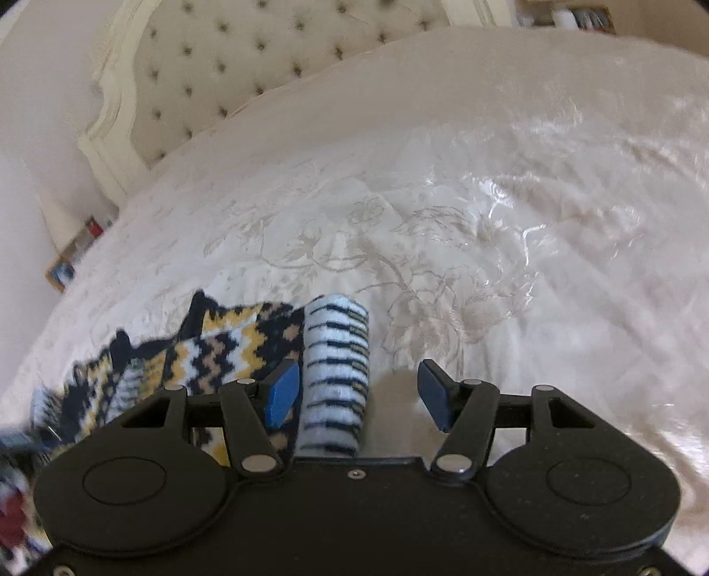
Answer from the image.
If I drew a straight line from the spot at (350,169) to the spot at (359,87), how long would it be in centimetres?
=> 40
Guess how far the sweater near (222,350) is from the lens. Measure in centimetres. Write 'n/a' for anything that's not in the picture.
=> 21
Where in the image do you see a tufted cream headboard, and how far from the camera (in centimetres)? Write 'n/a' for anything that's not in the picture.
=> (248,58), 88 centimetres
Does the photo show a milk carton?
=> no
